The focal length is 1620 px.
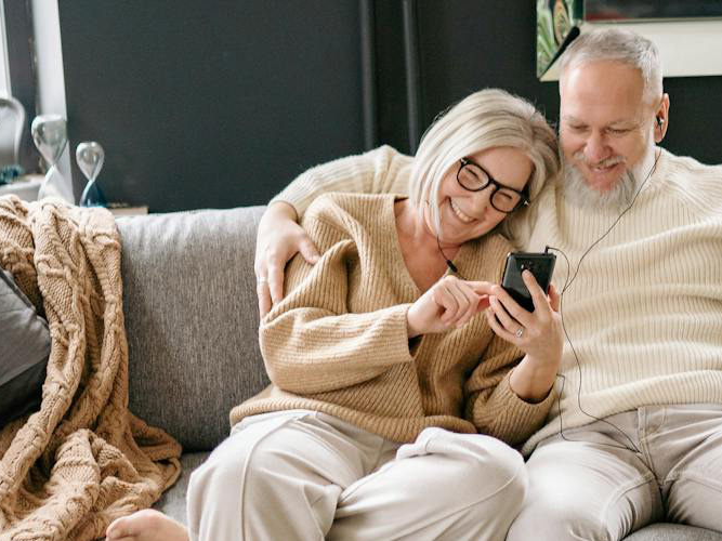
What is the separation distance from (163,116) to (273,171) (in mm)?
209

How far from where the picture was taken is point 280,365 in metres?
2.20

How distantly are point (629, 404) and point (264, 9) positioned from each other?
1.06 meters

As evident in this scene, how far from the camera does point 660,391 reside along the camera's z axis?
217 centimetres

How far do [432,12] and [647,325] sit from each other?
853 millimetres

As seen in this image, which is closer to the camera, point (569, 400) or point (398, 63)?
point (569, 400)

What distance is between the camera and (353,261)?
2.27 m

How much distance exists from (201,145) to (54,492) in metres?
0.93

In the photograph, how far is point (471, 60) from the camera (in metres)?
2.88

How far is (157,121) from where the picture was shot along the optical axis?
289 cm

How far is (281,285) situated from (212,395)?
0.25 meters

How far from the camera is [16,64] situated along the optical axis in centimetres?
314

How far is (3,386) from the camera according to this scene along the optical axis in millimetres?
2269

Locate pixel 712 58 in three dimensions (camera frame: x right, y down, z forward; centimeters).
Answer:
(63, -38, 288)

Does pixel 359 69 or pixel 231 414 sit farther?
pixel 359 69

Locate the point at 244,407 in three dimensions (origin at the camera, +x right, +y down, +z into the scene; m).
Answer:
(-0.15, 0.18, 2.24)

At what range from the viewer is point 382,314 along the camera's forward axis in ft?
6.98

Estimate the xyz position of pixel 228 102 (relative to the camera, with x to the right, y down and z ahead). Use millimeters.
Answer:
(-225, -292, 2885)

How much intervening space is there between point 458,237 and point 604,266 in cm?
21

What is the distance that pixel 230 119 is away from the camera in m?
2.90

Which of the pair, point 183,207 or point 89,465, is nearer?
point 89,465
